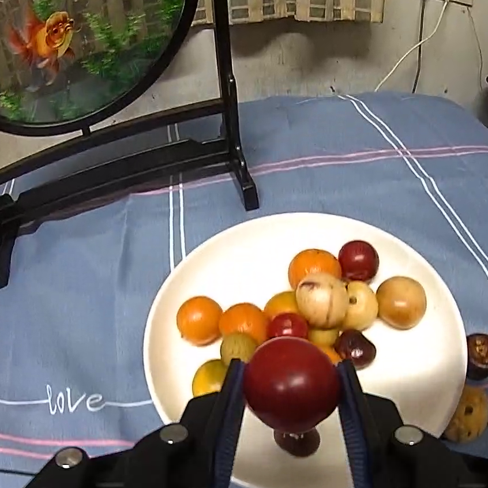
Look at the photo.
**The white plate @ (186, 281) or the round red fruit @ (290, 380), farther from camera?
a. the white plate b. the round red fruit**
a

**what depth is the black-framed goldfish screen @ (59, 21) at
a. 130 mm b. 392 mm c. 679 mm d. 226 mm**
d

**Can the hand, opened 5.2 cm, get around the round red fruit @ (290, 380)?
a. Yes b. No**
a

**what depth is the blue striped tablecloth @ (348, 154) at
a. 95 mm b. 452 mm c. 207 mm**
b

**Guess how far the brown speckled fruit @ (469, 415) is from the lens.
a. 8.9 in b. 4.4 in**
a

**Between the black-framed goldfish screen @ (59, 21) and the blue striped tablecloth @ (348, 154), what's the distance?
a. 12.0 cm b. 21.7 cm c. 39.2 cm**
c

